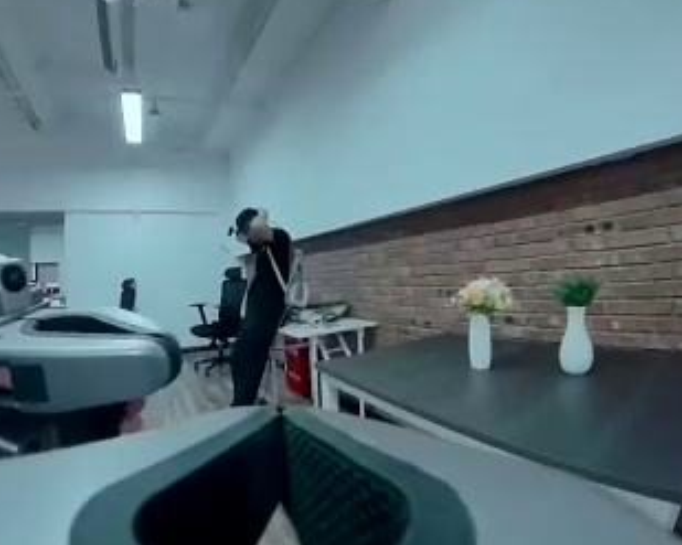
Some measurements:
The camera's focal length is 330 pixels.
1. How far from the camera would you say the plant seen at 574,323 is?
I'd estimate 0.96 m.
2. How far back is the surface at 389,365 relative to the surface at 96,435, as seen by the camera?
About 1.15 m.
